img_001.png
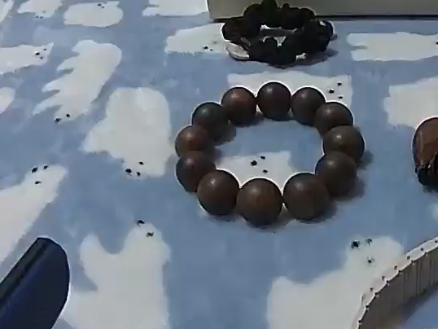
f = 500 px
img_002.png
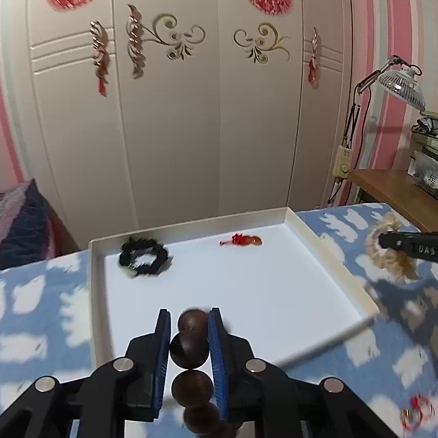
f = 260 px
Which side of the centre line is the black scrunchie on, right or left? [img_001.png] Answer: right
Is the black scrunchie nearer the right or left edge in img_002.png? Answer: left
